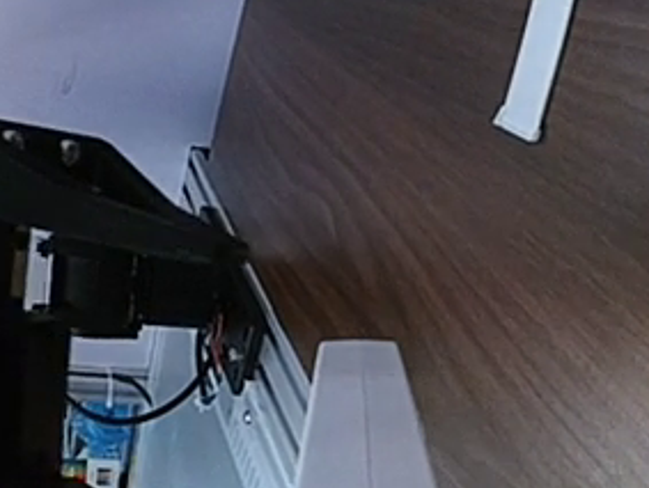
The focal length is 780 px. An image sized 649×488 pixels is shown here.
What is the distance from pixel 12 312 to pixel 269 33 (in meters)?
0.428

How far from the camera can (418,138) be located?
0.365m

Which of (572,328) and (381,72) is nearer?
(572,328)

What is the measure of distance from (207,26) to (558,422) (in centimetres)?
55.5

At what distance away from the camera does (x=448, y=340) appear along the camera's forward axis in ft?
1.076

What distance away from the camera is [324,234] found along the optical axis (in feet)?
1.497

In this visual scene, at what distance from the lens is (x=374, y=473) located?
0.102 m

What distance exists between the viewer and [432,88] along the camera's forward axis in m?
0.357

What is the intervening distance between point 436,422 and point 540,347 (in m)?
0.077

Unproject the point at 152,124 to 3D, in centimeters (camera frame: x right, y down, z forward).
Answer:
(-16.7, -11.4, 73.7)

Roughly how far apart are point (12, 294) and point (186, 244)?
0.245 feet

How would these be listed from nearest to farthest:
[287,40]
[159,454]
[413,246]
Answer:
[413,246] < [287,40] < [159,454]

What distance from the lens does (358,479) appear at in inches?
3.94

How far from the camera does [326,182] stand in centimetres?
46.3

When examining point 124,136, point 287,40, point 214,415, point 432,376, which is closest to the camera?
point 432,376

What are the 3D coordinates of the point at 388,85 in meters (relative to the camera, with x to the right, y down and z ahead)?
(0.033, -0.082, 0.398)

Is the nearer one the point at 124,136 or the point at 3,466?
the point at 3,466

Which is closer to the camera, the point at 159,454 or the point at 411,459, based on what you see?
the point at 411,459

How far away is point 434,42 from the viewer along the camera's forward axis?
0.357m

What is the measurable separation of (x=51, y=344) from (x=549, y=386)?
166mm

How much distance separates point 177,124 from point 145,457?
40.7cm

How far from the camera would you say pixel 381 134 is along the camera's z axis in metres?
0.400

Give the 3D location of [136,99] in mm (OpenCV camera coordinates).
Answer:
(-180, -136, 721)
